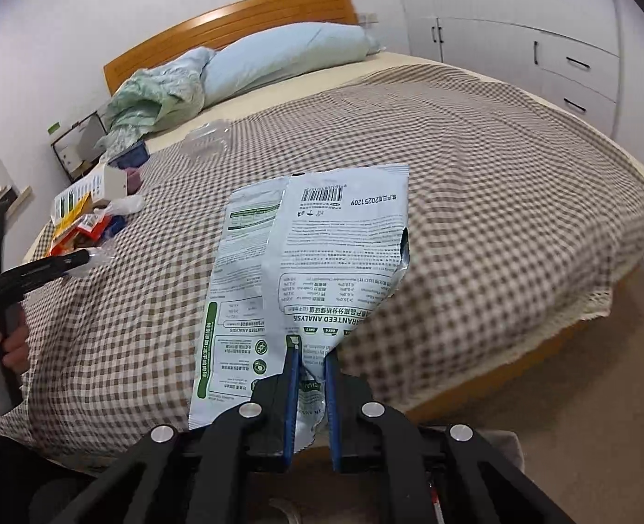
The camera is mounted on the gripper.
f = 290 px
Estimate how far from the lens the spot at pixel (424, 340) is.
194 mm
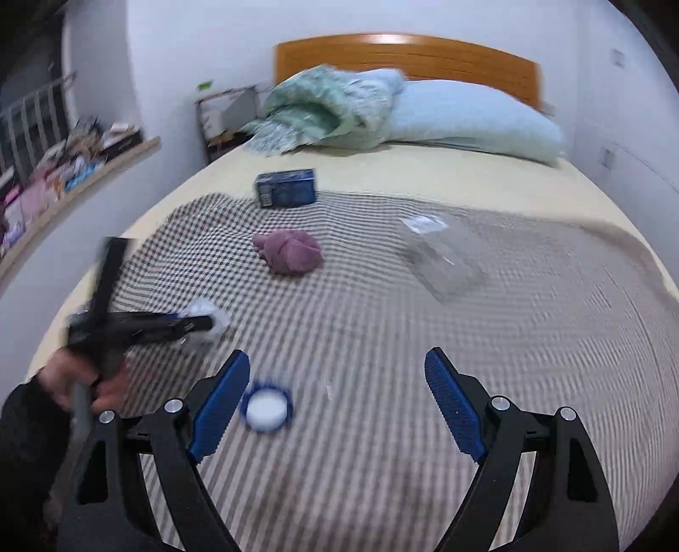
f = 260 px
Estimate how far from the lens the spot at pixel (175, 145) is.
1226 mm
